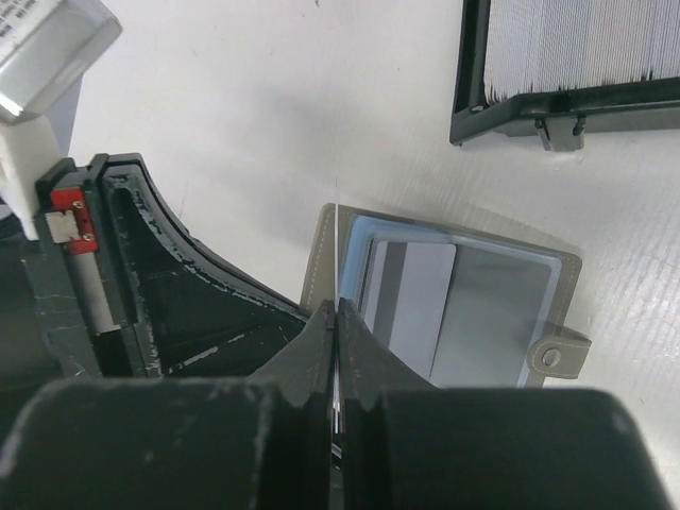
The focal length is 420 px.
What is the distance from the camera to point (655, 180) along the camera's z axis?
0.21 m

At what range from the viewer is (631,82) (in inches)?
6.40

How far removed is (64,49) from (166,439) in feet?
0.43

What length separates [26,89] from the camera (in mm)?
118

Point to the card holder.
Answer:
[417,298]

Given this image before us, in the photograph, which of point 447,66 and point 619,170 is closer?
point 619,170

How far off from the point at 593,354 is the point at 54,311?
0.816ft

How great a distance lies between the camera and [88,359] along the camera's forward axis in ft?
0.47

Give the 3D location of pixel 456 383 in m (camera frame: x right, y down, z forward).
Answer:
(0.075, 0.079, 0.261)

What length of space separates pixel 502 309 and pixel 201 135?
287 millimetres

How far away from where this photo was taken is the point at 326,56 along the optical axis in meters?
0.30

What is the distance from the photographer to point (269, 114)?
333 millimetres

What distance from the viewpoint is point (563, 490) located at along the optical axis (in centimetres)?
2.9

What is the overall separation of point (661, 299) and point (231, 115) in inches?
12.79

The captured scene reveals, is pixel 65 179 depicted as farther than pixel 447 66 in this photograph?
No

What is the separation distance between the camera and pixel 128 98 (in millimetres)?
417

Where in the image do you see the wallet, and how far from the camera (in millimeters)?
(468, 319), 256 millimeters

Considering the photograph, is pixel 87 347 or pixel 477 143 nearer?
pixel 87 347

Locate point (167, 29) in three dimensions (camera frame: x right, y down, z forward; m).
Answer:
(-0.159, -0.213, 0.388)
